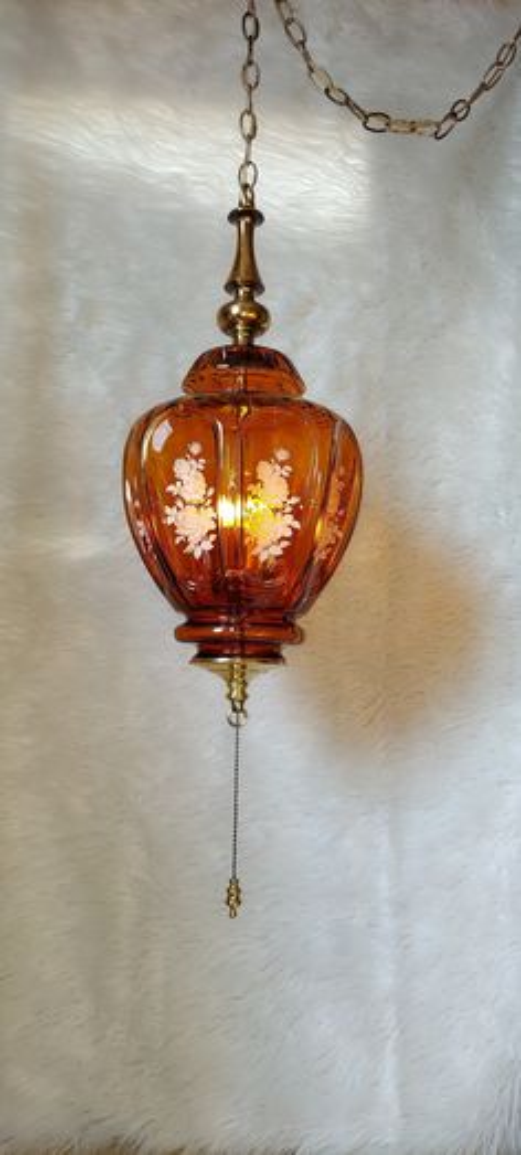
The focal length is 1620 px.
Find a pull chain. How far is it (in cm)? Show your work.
Pixel: (237, 723)
Edge pixels: (232, 917), (237, 661)
Apparent span = sqrt((237 - 232)**2 + (917 - 661)**2) = 256 px
Physical span ~ 27.5 cm
Depth = focal length * physical span / apparent span = 1620 * 27.5 / 256 = 174.0 cm
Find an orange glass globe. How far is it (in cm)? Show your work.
Pixel: (241, 502)
Edge pixels: (239, 659), (243, 345)
Apparent span = sqrt((243 - 239)**2 + (659 - 345)**2) = 314 px
Physical span ~ 32.7 cm
Depth = focal length * physical span / apparent span = 1620 * 32.7 / 314 = 168.7 cm
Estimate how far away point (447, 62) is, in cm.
216.7
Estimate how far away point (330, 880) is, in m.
2.027
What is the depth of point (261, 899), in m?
2.016
